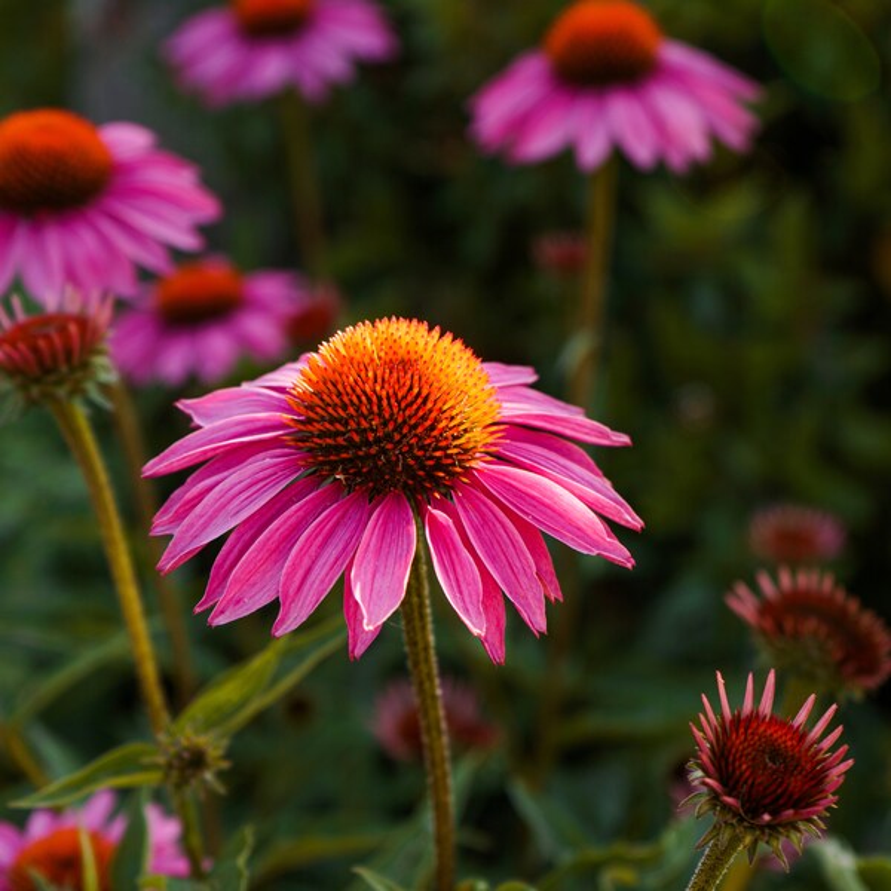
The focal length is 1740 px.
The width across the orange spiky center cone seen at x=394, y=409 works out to 3.6 centimeters.
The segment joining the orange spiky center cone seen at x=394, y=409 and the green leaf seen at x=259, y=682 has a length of 6.4 centimeters.
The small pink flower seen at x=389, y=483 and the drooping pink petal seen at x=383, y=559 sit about 2.3 centimeters from each other.
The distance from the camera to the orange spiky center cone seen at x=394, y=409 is 29.7 centimeters.
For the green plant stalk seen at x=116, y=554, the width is 0.4 centimeters.
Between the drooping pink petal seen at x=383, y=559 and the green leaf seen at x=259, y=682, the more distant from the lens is the green leaf.
